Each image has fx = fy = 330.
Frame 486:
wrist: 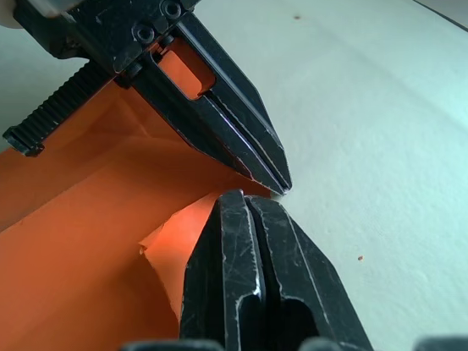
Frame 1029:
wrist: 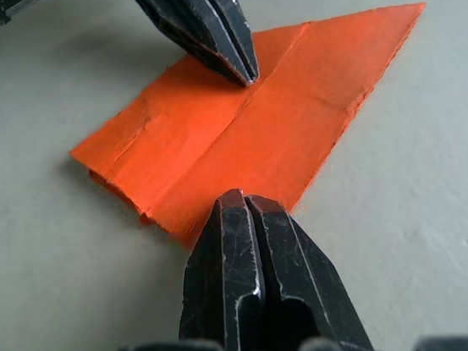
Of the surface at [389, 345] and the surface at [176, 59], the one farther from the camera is the surface at [176, 59].
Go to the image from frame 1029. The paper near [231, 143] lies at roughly 4.9 inches from the camera.
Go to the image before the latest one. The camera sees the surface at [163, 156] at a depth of 5.8 inches.
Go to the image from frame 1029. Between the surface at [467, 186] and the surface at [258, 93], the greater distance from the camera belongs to the surface at [258, 93].
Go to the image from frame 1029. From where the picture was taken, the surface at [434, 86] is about 5.4 inches away.
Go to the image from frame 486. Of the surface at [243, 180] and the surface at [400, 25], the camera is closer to the surface at [243, 180].
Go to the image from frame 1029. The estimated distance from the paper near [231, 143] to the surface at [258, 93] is 1.1 inches.
